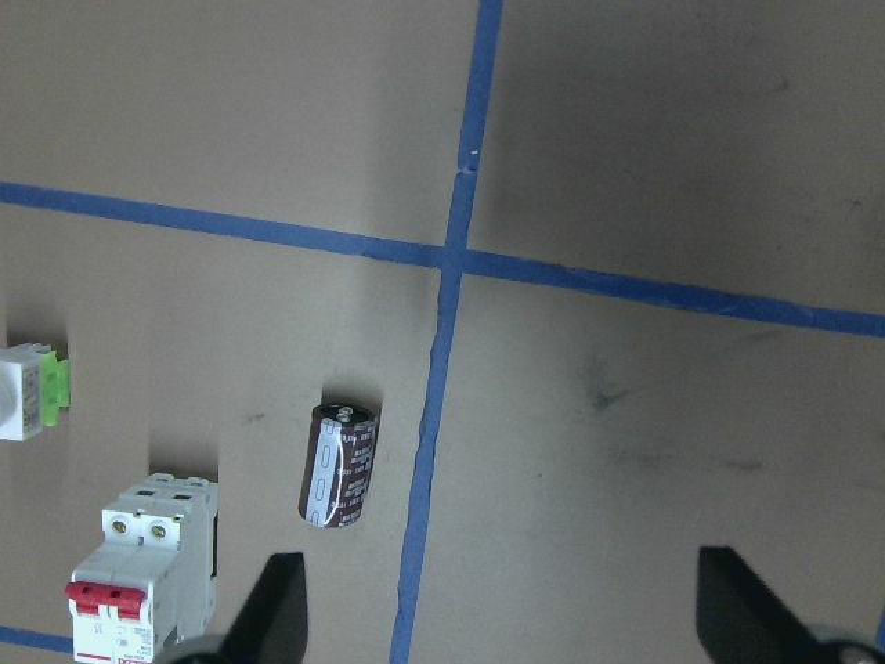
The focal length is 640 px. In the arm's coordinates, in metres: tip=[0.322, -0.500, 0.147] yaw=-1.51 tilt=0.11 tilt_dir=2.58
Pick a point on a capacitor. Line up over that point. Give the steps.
Capacitor: pixel (342, 429)
Where the gripper would land: (492, 394)
Error right in the picture ≈ -0.066 m
Error up in the picture ≈ -0.007 m
Picture right, in the arm's axes = (cos(yaw), sin(yaw)) = (cos(-1.51), sin(-1.51)) = (0.061, -0.998)
Picture up, in the arm's axes = (-sin(yaw), cos(yaw)) = (0.998, 0.061)
Move = error right × picture right + error up × picture up = -0.066 × (0.061, -0.998) + (-0.007) × (0.998, 0.061) = (-0.011, 0.065) m
Target = tip + move = (0.322, -0.500) + (-0.011, 0.065) = (0.311, -0.435) m
Length of the move = √((-0.011)² + 0.065²) = 0.066 m
Lined up before the move (within 0.02 m)? 0.066 ≥ 0.02, so no
